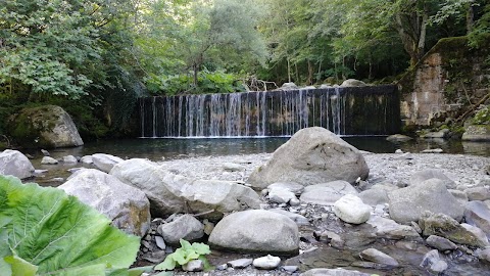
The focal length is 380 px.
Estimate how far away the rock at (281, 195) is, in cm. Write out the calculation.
Edges: (267, 196), (296, 196)
True size ≈ 37.9 cm
Size in pixels = 296 − 267 = 29 px
Depth = focal length × true size / size in pixels = 380 × 37.9 / 29 = 496.6 cm
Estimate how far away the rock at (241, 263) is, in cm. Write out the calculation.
Edges: (227, 263), (251, 263)
True size ≈ 21.2 cm
Size in pixels = 251 − 227 = 24 px
Depth = focal length × true size / size in pixels = 380 × 21.2 / 24 = 335.7 cm
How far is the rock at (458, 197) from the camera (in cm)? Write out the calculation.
Edges: (448, 189), (464, 206)
True size ≈ 28.5 cm
Size in pixels = √((464 − 448)² + (206 − 189)²) = 23 px
Depth = focal length × true size / size in pixels = 380 × 28.5 / 23 = 470.9 cm
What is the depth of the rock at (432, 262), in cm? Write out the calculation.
Edges: (423, 255), (447, 267)
True size ≈ 22.4 cm
Size in pixels = √((447 − 423)² + (267 − 255)²) = 27 px
Depth = focal length × true size / size in pixels = 380 × 22.4 / 27 = 315.3 cm
